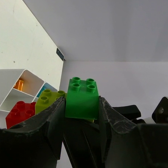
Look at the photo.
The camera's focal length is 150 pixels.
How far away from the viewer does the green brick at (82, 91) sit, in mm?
152 mm
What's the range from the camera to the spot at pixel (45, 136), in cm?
7.5 cm
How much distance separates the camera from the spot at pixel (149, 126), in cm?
3.4 cm
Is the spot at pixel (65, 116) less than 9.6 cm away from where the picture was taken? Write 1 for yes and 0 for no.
0
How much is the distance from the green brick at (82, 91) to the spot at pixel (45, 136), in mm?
81 mm
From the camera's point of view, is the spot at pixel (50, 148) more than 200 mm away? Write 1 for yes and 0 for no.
0
